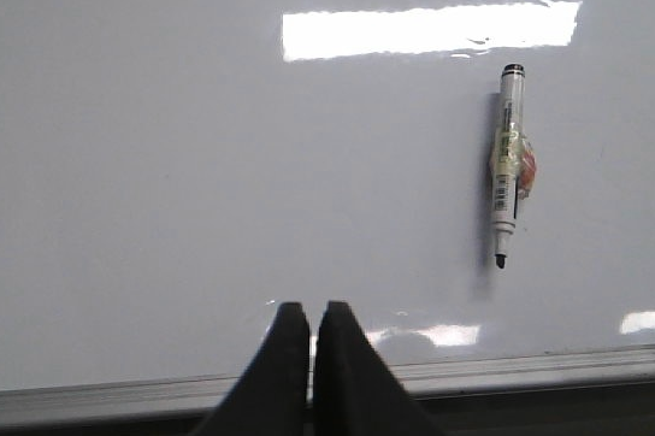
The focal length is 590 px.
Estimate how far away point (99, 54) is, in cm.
39.3
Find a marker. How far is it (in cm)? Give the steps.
Location: (507, 148)
Endpoints: (496, 263), (516, 63)
Size in pixels = √((516 - 496)² + (263 - 63)²) = 201 px
Real size ≈ 13.3 cm
Depth = focal length · real size / size in pixels = 590 · 13.3 / 201 = 39.0 cm
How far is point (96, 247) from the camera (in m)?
0.349
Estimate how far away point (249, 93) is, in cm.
39.2
